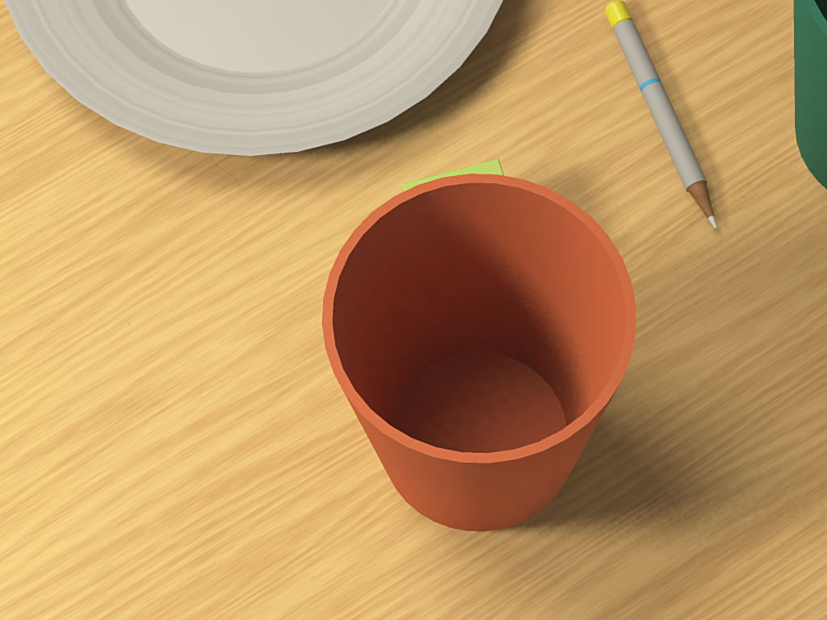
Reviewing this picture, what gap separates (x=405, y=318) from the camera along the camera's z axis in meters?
0.82

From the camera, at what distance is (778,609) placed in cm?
82.4

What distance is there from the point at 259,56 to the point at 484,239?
0.475 ft

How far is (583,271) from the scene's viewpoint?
2.567 ft

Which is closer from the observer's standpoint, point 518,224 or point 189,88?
point 518,224

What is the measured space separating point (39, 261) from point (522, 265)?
17.6cm

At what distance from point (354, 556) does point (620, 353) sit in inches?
5.26

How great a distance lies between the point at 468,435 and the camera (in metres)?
0.84

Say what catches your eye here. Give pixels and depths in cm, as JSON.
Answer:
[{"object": "cup", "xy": [479, 342], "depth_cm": 85.1}]

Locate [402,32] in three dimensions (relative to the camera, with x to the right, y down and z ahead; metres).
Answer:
(-0.004, -0.096, 0.898)

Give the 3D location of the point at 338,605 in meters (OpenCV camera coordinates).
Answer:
(-0.024, 0.094, 0.828)

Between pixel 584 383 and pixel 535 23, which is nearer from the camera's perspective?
pixel 584 383

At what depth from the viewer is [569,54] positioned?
90.4 cm

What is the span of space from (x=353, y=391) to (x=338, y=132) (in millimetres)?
152

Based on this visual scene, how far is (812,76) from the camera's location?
81.5 centimetres

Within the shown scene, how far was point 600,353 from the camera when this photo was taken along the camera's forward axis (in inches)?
31.10

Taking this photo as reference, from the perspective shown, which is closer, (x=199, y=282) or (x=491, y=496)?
(x=491, y=496)

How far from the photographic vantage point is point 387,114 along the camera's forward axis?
874 mm
